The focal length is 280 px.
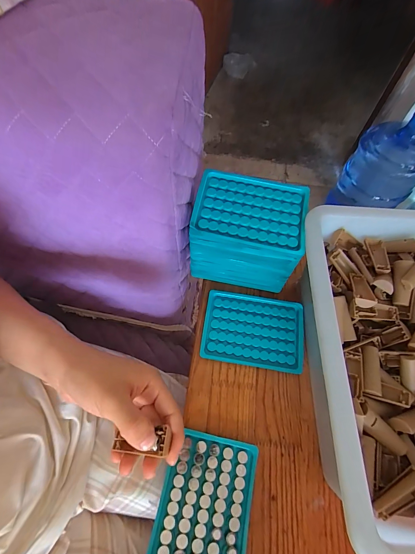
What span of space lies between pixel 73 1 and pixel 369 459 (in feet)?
1.641

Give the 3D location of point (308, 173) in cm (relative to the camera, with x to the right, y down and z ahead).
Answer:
(44.6, -45.9, 122.4)

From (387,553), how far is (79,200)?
37.0 centimetres

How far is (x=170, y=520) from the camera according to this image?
0.279m

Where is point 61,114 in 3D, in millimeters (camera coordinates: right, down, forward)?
(-118, -132, 224)

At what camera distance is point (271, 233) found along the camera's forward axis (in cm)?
31.4

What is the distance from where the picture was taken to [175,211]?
29.5 cm

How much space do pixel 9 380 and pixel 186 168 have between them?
0.971 ft

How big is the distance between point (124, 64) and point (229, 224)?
0.172 meters

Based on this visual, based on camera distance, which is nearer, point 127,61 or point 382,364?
point 127,61

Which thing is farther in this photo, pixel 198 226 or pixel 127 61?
pixel 198 226

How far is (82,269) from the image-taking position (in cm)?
36.5

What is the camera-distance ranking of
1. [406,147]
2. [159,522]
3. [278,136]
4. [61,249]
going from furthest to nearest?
[278,136], [406,147], [61,249], [159,522]

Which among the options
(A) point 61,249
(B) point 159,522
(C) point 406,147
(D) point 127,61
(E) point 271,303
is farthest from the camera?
(C) point 406,147

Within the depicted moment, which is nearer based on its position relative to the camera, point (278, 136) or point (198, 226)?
point (198, 226)

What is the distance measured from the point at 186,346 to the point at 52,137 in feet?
1.225

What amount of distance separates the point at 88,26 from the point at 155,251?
8.25 inches

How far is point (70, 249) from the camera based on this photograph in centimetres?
33.3

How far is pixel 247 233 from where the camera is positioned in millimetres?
312

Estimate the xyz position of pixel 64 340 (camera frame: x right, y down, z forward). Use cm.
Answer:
(-12.8, 5.7, 24.7)

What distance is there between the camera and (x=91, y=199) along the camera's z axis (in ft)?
0.879

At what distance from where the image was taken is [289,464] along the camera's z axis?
311mm

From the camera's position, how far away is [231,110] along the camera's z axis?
140.2cm
